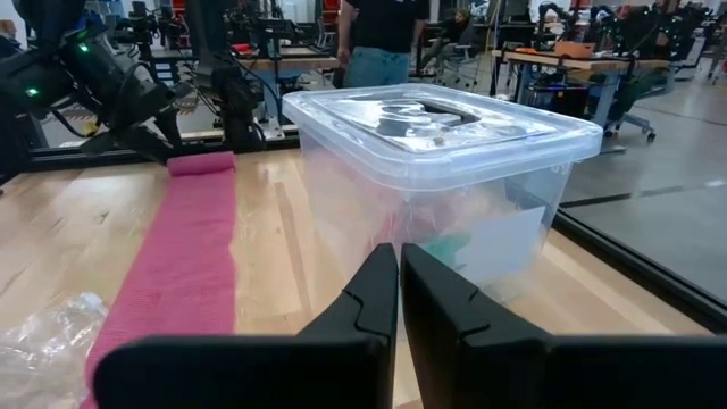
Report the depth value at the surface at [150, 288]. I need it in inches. 13
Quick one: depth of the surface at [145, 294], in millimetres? 312
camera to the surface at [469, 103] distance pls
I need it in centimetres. 38
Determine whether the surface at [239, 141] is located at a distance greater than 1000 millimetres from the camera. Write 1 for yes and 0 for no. 0
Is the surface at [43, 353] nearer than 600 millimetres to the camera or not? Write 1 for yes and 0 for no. 1
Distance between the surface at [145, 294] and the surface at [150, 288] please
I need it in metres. 0.01
